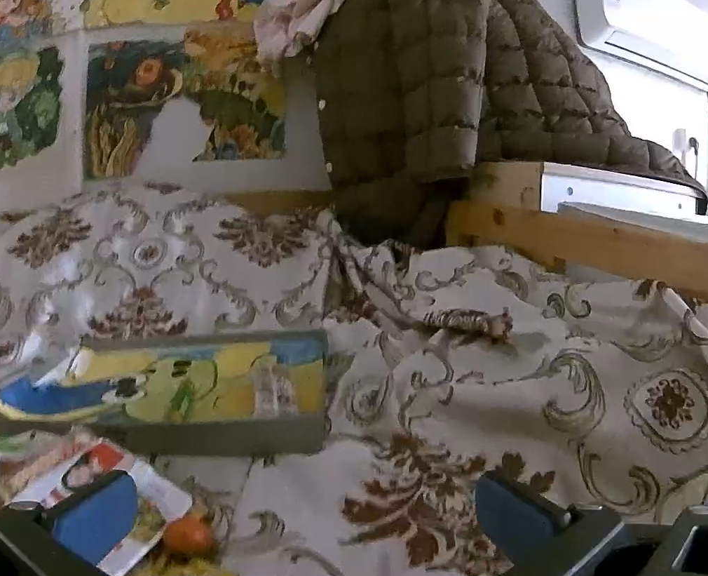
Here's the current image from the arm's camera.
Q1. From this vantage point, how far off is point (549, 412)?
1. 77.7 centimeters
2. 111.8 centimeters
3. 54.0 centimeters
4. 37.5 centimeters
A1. 4.

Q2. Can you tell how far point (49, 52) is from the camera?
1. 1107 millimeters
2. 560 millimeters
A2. 1.

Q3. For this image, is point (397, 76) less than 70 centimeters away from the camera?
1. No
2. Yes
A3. 1.

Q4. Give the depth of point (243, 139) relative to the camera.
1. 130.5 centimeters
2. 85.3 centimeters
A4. 1.

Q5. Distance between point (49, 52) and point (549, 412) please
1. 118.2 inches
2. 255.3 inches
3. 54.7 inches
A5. 3.

